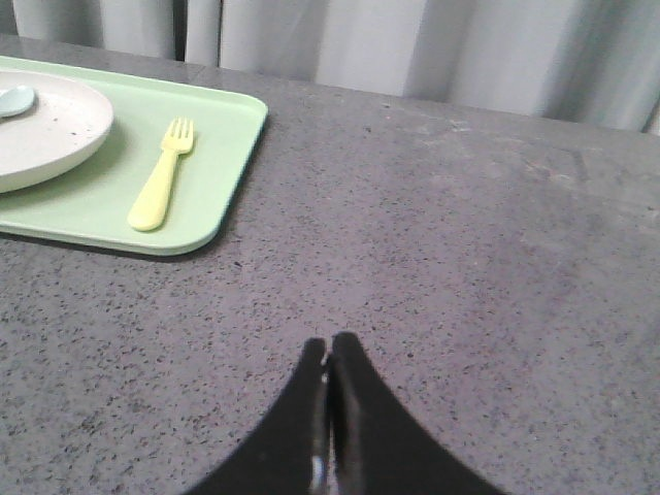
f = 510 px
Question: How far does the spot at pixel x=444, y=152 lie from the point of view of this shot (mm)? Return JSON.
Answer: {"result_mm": 507}

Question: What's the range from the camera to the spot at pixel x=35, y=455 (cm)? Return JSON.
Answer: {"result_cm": 21.9}

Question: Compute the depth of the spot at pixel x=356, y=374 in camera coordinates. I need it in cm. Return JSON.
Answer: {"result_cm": 9.3}

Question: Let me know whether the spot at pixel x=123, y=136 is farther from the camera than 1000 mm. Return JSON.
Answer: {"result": false}

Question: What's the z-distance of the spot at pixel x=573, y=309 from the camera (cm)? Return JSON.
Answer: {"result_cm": 33.9}

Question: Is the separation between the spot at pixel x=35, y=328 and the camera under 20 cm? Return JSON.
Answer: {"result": false}

